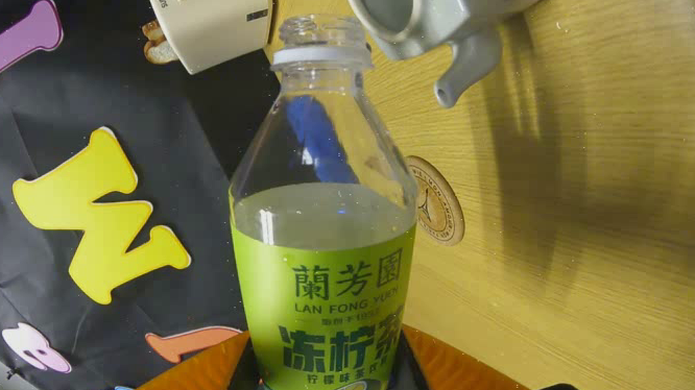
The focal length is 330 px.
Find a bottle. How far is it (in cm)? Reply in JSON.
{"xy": [322, 192], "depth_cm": 8.1}
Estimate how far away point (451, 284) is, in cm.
37.2
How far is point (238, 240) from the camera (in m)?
0.091
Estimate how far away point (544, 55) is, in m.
0.128
